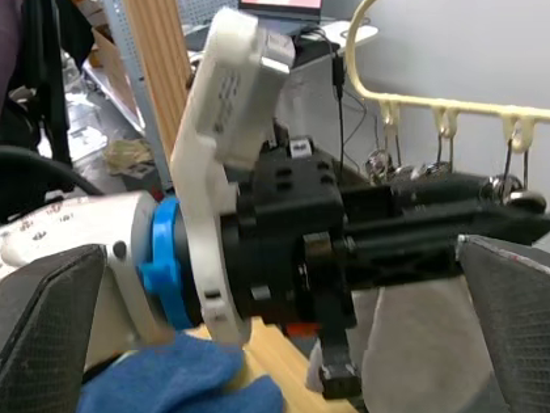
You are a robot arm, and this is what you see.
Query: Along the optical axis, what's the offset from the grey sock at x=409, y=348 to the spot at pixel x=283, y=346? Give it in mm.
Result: 199 millimetres.
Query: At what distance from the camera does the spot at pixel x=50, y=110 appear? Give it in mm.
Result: 1237 millimetres.
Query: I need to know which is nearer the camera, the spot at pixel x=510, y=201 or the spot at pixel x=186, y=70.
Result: The spot at pixel x=510, y=201.
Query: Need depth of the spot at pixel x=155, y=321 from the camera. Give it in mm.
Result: 180 millimetres.
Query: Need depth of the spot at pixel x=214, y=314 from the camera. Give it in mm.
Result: 169 millimetres.
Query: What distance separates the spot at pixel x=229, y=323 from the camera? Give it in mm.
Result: 173 millimetres.
